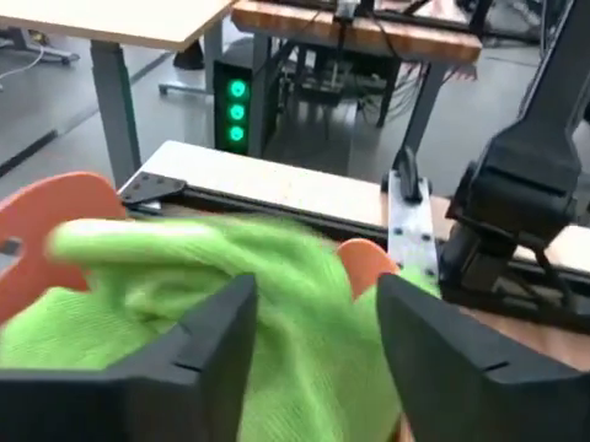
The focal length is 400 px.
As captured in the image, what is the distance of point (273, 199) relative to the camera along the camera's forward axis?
477 millimetres

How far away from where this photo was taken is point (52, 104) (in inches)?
95.18

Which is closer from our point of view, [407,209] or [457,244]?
[457,244]

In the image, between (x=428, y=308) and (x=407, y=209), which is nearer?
(x=428, y=308)

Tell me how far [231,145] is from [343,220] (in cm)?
156.0

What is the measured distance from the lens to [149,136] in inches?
88.42

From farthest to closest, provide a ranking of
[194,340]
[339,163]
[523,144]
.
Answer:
[339,163]
[523,144]
[194,340]

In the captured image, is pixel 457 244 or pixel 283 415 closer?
pixel 283 415

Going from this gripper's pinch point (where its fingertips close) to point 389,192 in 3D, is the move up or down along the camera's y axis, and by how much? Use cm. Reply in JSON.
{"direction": "up", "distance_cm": 5.6}

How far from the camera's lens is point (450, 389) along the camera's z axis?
0.069 metres

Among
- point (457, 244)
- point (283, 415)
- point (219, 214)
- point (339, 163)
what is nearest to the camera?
point (283, 415)

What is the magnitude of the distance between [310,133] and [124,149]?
107.3 cm

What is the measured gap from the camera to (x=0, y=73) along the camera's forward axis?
2.665 meters

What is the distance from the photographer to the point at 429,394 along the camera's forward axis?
0.249 ft

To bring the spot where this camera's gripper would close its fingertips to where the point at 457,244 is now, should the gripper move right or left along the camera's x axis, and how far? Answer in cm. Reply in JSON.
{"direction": "right", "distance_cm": 14.5}

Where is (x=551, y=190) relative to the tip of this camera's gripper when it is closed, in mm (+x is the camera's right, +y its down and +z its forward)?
(182, -42, 187)

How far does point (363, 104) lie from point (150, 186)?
7.591 feet

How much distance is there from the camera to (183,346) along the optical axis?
6.4 cm

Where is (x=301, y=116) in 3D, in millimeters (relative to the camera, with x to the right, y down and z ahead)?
(38, -624, 2376)

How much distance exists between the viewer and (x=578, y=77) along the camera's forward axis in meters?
0.309

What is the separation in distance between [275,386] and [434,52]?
1.262 meters

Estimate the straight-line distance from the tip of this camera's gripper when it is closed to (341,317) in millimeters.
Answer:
80

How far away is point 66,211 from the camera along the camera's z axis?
11.22 inches

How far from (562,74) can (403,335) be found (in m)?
0.323

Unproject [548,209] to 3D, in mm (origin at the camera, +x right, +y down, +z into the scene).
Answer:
(187, -9, 297)

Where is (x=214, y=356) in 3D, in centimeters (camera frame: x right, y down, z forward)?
(-1.3, 2.1, 6.2)

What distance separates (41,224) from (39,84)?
115.95 inches
